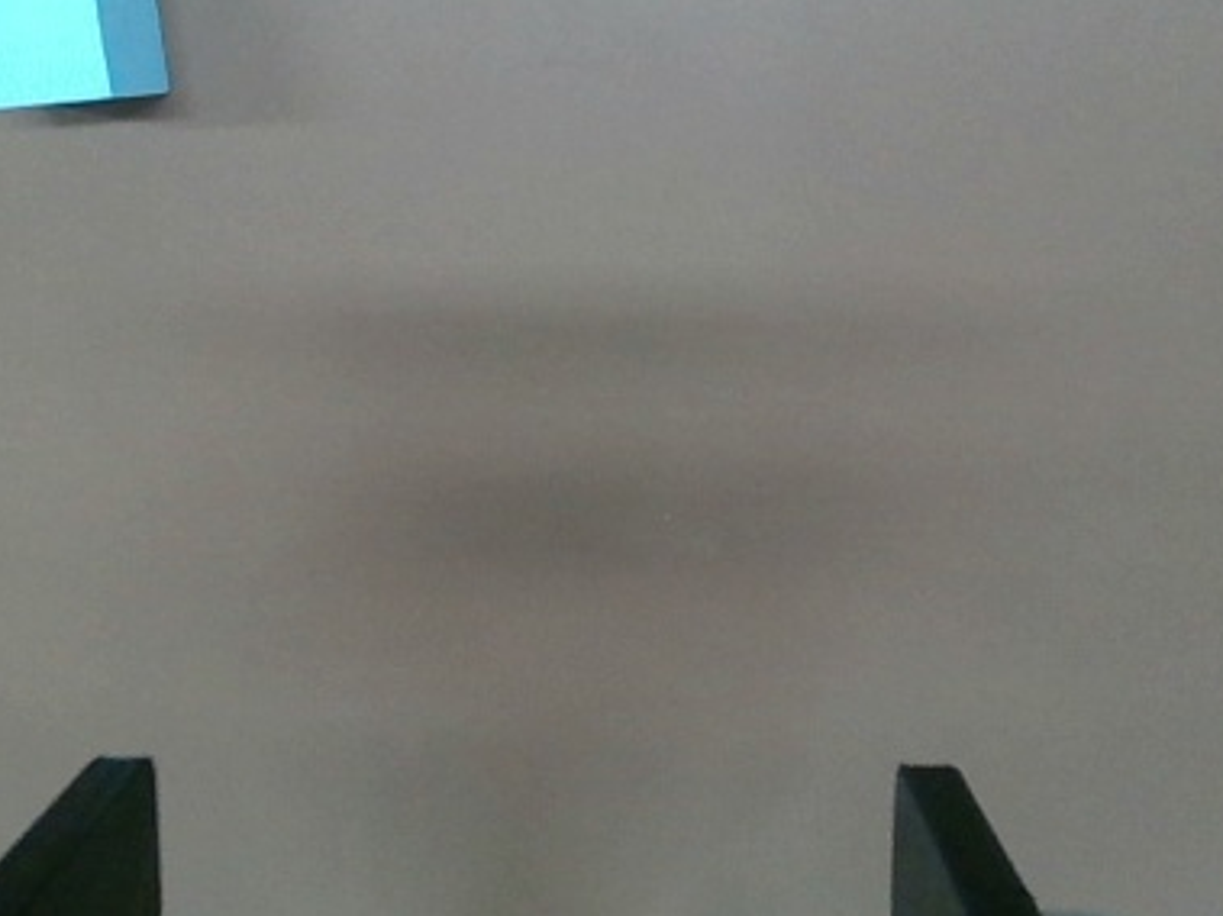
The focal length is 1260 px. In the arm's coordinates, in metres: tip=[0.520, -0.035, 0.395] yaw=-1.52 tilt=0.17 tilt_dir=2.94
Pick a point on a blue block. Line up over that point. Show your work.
Blue block: at (59, 27)
Going straight down, the gripper lands at: (625, 225)
Offset right in the picture ≈ -0.217 m
Offset up in the picture ≈ 0.093 m
Picture right, in the arm's axes = (cos(yaw), sin(yaw)) = (cos(-1.52), sin(-1.52)) = (0.051, -0.999)
Picture up, in the arm's axes = (-sin(yaw), cos(yaw)) = (0.999, 0.051)
Move = offset right * picture right + offset up * picture up = -0.217 * (0.051, -0.999) + 0.093 * (0.999, 0.051) = (0.082, 0.222) m
Target = tip + move = (0.520, -0.035) + (0.082, 0.222) = (0.602, 0.187) m
Length of the move = sqrt(0.082^2 + 0.222^2) = 0.237 m
Lined up already (within 0.02 m)? 0.237 >= 0.02, so no
